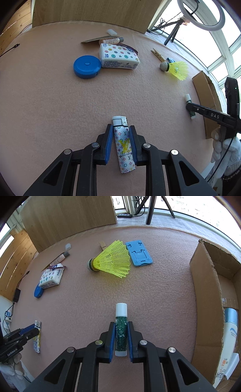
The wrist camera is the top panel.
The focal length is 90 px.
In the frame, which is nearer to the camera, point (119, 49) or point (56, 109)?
point (56, 109)

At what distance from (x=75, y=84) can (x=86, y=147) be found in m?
0.103

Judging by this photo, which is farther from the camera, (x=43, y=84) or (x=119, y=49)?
(x=119, y=49)

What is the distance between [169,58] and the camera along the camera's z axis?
27.0 cm

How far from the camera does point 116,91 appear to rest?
0.153 m

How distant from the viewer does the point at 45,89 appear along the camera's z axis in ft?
0.369

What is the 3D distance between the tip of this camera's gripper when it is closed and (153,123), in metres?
0.062

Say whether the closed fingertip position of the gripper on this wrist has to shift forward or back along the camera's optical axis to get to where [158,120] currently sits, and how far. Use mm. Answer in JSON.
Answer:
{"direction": "forward", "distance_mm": 28}

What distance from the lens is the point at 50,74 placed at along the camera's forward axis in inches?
4.87

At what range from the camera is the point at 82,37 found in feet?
0.610

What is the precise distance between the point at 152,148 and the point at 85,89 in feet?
0.401

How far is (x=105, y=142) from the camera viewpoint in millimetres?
81

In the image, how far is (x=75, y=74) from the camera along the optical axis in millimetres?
140

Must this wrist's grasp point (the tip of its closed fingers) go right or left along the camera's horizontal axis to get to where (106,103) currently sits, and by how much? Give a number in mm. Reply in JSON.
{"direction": "left", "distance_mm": 22}

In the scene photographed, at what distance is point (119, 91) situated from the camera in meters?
0.155

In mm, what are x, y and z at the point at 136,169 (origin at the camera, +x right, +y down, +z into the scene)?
(23, 100, 112)

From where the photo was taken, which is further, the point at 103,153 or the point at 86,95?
the point at 86,95

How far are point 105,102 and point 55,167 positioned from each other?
11.0 cm

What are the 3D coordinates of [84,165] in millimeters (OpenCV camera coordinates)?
(-25, 44, 51)

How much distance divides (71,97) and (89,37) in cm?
18.1

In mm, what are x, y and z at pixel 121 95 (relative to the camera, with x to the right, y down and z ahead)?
(1, -13, 153)

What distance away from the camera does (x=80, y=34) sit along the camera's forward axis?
0.189 meters

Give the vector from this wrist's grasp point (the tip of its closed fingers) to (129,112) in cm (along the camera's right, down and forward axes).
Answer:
(1.3, -2.0, 1.5)

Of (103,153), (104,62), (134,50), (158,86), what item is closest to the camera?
(103,153)

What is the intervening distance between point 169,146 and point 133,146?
0.111 metres

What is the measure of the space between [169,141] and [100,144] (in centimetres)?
13.6

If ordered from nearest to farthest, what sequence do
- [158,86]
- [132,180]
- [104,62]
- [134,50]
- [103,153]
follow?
[103,153] → [132,180] → [104,62] → [134,50] → [158,86]
